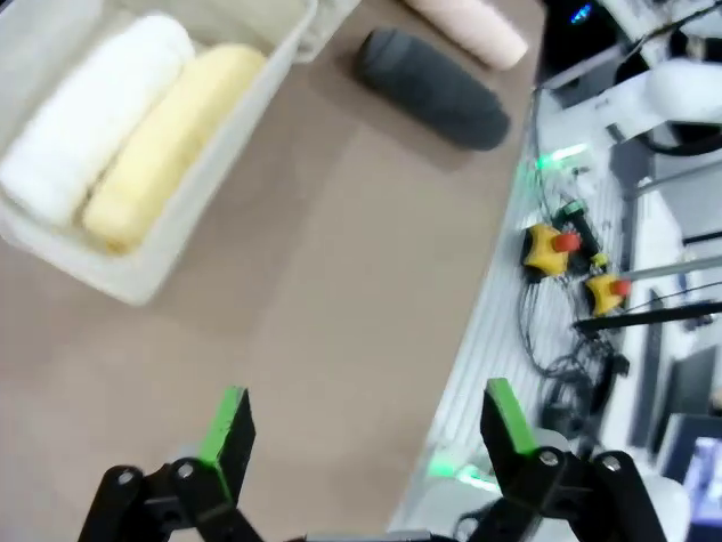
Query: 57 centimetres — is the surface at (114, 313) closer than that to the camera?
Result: yes
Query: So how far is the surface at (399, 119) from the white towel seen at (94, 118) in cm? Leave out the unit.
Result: 34.6
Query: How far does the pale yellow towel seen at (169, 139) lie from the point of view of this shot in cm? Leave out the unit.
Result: 28.4
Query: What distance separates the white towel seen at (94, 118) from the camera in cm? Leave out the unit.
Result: 26.0
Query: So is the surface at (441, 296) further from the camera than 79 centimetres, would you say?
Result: no
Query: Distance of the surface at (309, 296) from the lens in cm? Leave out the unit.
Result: 40.0
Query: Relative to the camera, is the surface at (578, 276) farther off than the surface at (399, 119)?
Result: yes
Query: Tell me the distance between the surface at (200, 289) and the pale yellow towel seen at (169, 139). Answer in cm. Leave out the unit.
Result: 13.6
